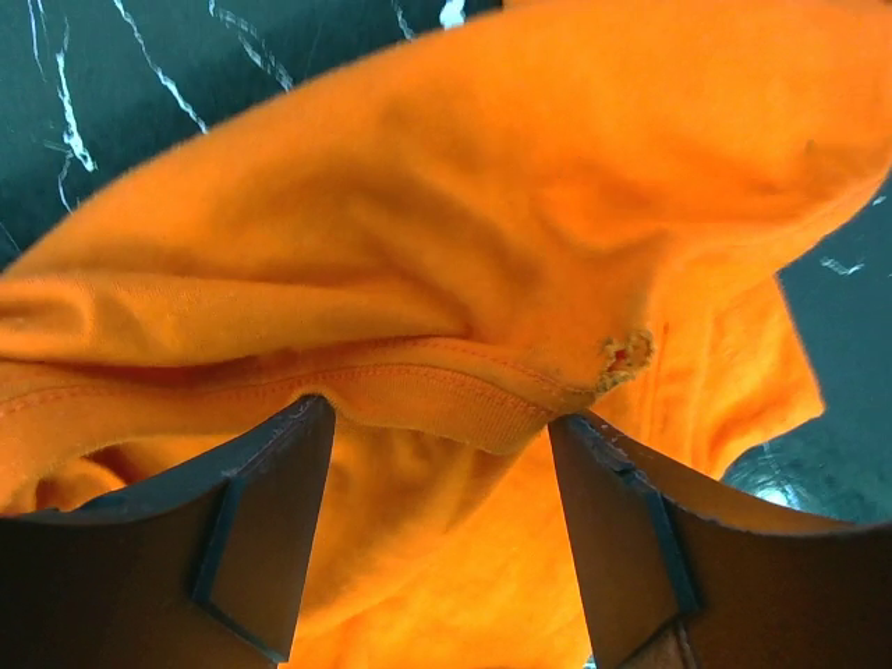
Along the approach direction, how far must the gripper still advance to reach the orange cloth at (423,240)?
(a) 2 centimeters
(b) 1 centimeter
a
